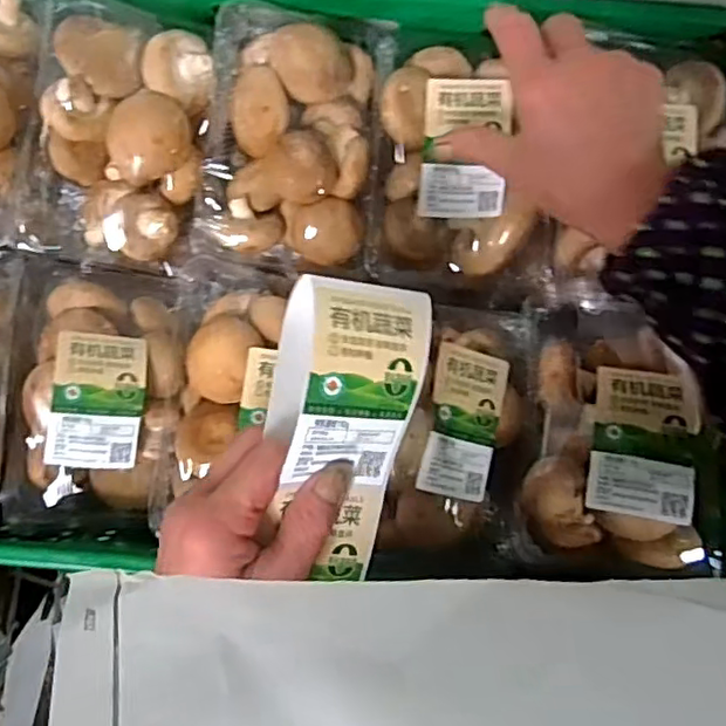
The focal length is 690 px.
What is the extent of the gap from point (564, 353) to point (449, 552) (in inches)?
5.67

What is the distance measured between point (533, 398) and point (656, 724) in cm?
32.1

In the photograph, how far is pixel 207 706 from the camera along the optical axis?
12.7 centimetres

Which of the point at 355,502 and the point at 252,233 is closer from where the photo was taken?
the point at 355,502

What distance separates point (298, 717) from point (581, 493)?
330 mm

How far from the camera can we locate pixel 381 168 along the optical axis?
48.0 centimetres

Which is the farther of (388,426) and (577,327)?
(577,327)

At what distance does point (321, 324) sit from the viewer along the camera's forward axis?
29.2 cm

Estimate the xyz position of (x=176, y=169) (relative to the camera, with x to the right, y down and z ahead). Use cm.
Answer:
(-12.3, -12.8, 44.4)

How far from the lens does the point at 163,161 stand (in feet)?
1.423

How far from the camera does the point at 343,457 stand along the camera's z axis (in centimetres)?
31.3

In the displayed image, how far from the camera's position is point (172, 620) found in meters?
0.144

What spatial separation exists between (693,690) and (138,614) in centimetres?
11.7

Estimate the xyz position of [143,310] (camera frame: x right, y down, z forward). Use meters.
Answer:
(-0.152, -0.036, 0.469)

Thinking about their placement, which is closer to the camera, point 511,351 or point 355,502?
point 355,502

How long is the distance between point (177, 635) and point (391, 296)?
198 millimetres

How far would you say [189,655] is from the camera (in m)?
0.136

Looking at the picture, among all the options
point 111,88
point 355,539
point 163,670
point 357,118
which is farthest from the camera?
point 357,118

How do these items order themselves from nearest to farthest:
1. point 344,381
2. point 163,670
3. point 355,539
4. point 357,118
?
point 163,670 < point 344,381 < point 355,539 < point 357,118

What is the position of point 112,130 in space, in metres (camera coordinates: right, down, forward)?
(-0.159, -0.148, 0.428)

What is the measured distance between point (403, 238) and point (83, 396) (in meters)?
0.239

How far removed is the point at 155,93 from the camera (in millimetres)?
434

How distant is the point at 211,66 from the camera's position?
0.439 meters
